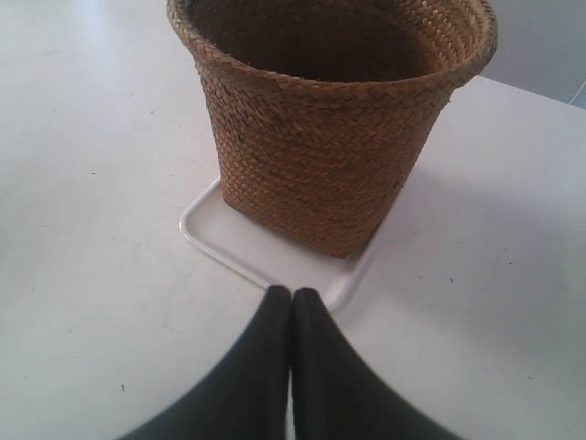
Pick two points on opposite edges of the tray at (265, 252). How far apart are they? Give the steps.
True span ≈ 21.0 cm
Edges: (181, 217), (366, 272)
Span in the image = √((366 - 181)² + (272 - 217)²) = 193 px
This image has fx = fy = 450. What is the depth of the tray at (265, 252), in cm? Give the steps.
Depth = focal length · true span / span in the image = 450 · 21.0 / 193 = 49.0 cm
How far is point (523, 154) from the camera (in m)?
0.614
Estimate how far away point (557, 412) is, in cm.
39.9
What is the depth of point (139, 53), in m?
0.698
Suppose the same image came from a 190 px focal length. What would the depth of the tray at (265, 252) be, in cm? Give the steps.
Depth = focal length · true span / span in the image = 190 · 21.0 / 193 = 20.7 cm
